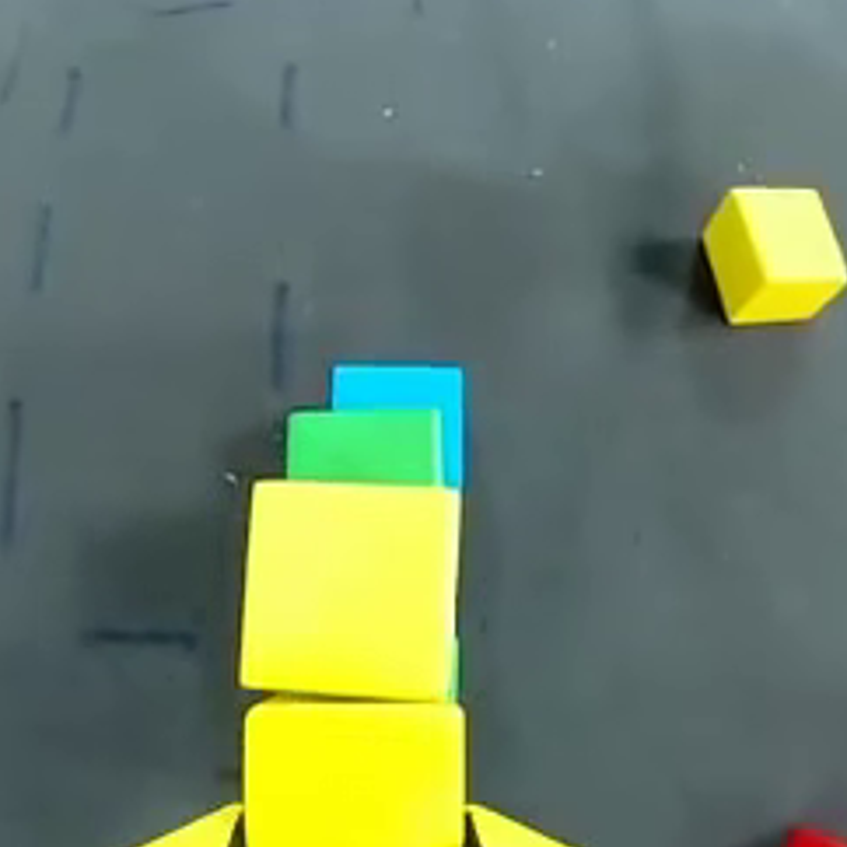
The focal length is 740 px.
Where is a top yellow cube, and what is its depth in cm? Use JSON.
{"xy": [348, 589], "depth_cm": 10.5}
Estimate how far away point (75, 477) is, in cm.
20.8
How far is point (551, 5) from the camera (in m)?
0.213
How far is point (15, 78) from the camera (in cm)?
23.4
